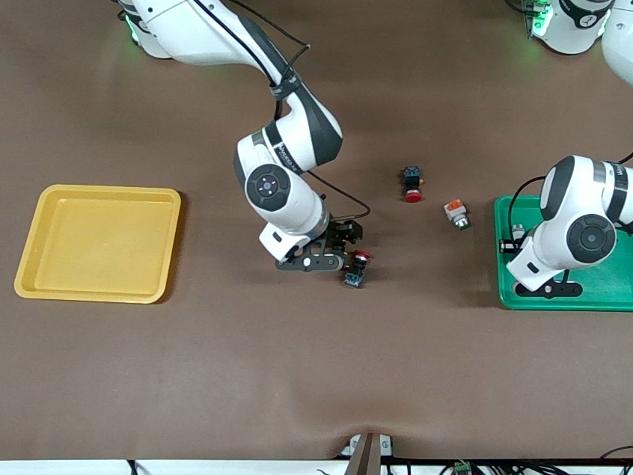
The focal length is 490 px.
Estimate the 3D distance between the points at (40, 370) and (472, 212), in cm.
98.2
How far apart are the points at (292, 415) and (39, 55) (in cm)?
113.6
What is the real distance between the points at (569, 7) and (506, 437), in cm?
96.0
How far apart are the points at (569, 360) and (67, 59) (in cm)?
142.5
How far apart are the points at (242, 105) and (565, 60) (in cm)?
83.6
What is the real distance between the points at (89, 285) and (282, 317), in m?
0.434
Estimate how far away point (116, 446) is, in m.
0.963
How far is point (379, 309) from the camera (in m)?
1.046
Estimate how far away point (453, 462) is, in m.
0.946
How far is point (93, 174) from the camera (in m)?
1.166
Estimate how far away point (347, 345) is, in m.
1.023
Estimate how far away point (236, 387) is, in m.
1.000
